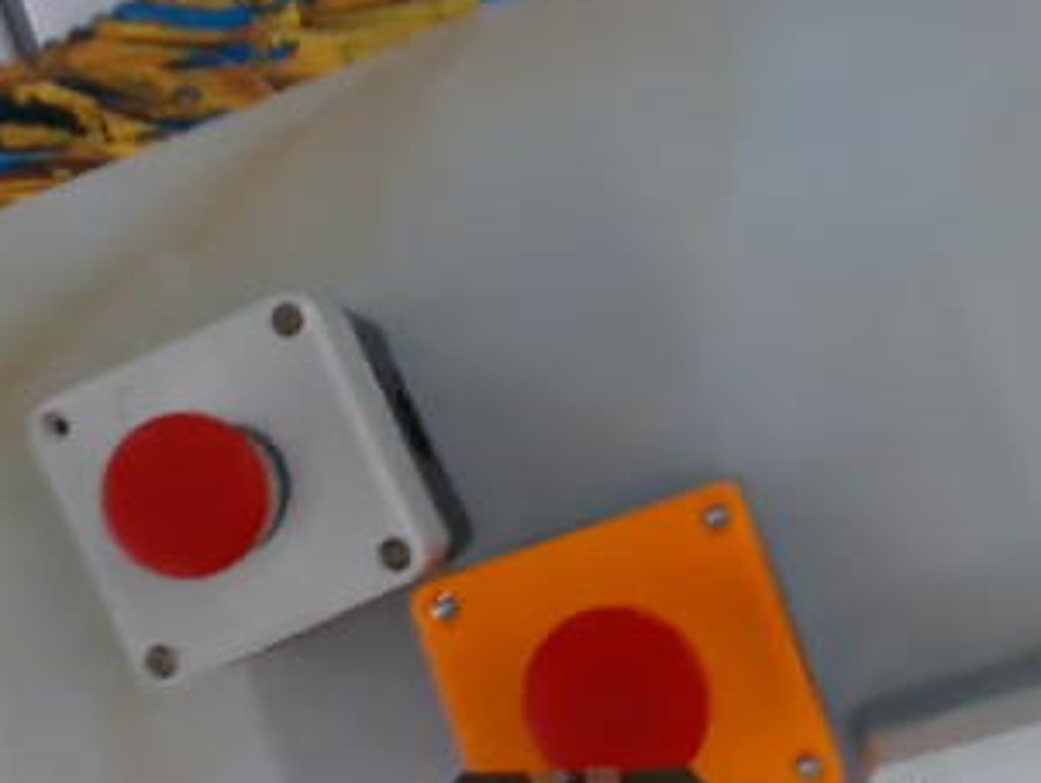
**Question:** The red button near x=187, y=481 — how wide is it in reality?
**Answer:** 36 mm wide.

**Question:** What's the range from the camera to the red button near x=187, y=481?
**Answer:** Depth: 322 mm.

